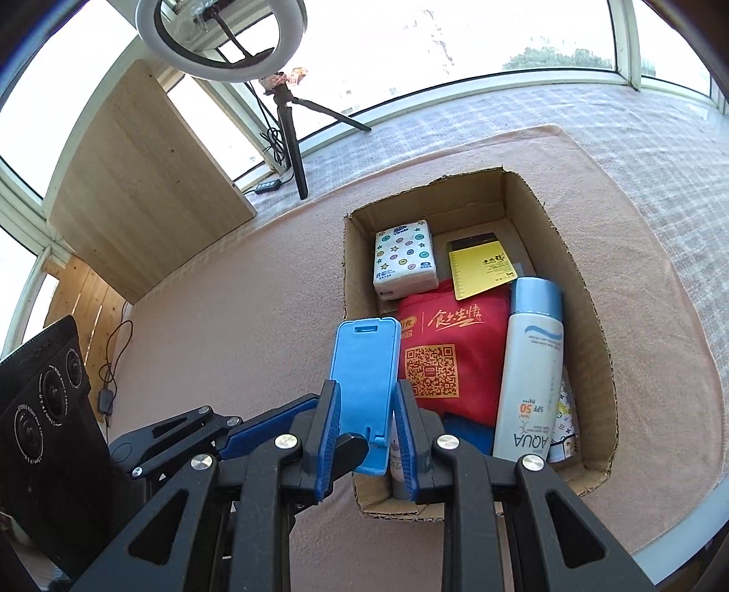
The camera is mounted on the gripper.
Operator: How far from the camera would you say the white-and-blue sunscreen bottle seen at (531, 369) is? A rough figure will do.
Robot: 15 cm
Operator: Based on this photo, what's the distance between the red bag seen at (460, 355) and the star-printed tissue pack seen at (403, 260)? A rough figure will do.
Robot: 10 cm
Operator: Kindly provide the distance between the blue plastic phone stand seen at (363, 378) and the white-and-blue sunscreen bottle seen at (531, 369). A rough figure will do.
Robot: 11 cm
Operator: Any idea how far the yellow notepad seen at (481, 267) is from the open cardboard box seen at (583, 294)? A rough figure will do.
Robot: 9 cm
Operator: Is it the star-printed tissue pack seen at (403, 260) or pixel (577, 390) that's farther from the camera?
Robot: the star-printed tissue pack seen at (403, 260)
